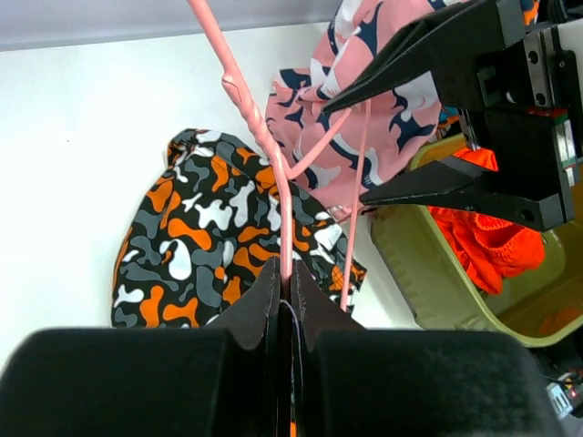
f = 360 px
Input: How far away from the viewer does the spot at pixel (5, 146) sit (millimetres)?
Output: Roughly 500 millimetres.
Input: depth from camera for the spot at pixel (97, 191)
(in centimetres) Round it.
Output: That's 51 centimetres.
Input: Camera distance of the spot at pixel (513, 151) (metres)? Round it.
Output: Maybe 0.19 metres.
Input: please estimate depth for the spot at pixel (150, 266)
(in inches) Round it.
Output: It's 18 inches away.
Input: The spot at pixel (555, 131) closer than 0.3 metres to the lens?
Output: yes
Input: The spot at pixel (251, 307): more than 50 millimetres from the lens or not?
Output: yes
